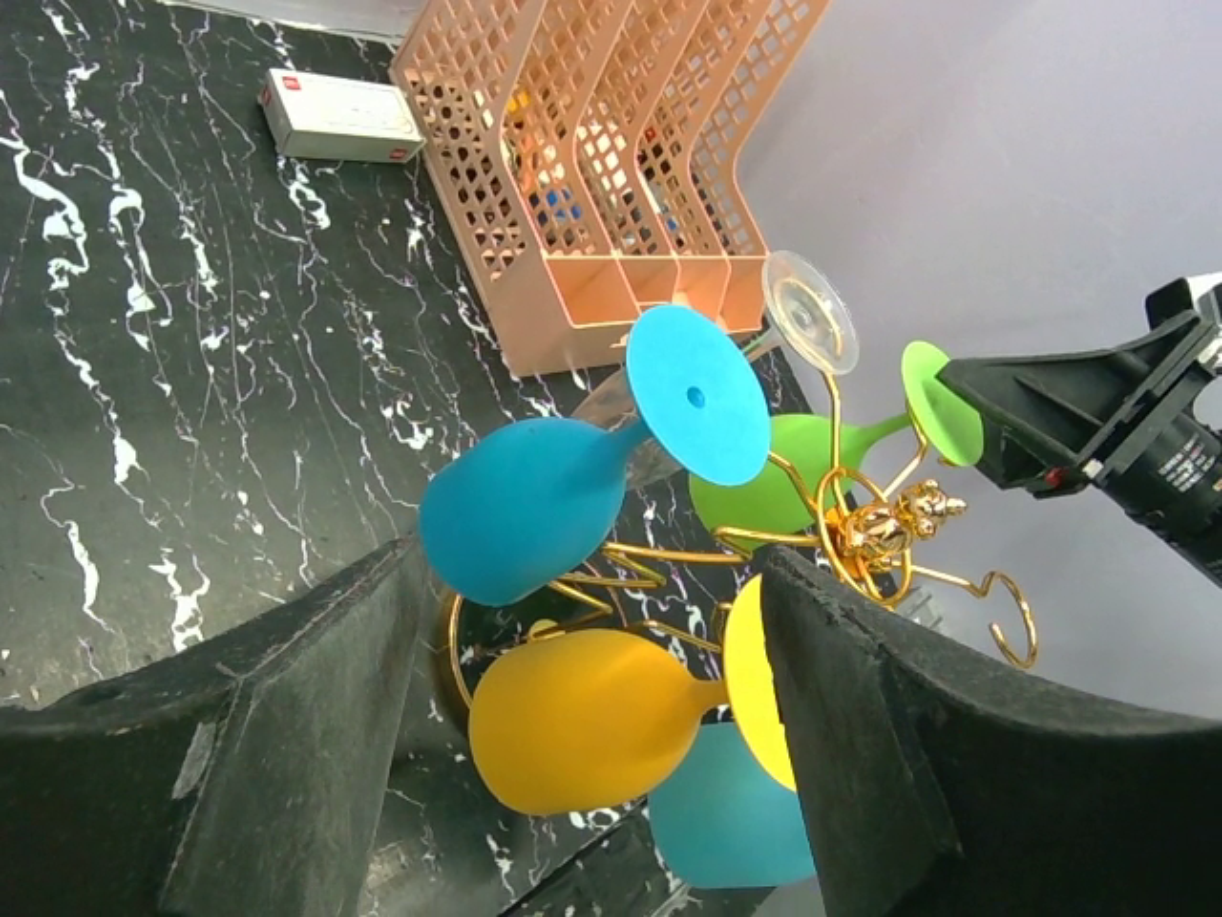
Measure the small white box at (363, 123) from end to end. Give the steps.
True size ~ 12.0 cm
Endpoints: (264, 109), (419, 132)
Size in pixels = sqrt((419 - 264)**2 + (132 - 109)**2) = 157 px
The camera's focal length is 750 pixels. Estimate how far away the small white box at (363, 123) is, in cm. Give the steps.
Distance from the camera = focal length * true size / size in pixels = 750 * 12.0 / 157 = 57.3 cm
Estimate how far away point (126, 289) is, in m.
0.467
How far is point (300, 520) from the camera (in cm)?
48.1
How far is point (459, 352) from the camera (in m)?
0.612
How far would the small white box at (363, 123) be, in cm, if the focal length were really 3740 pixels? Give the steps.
Distance from the camera = focal length * true size / size in pixels = 3740 * 12.0 / 157 = 285.9 cm
